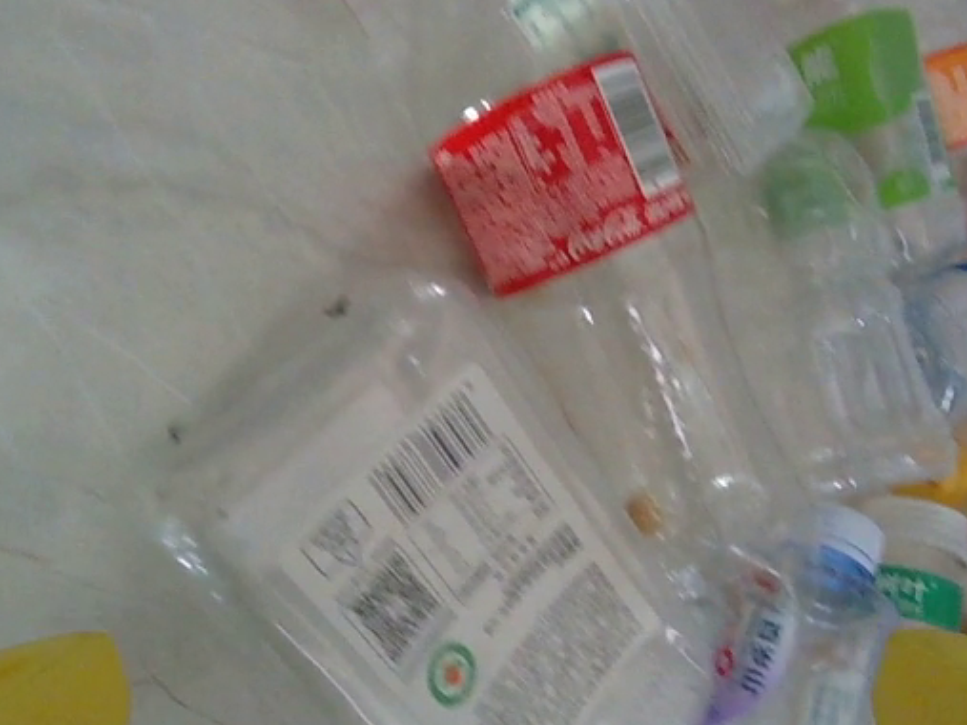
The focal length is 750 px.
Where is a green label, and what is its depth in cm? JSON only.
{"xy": [861, 69], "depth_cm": 27.4}
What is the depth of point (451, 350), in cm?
16.2
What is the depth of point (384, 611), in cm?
14.8
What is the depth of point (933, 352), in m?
0.299
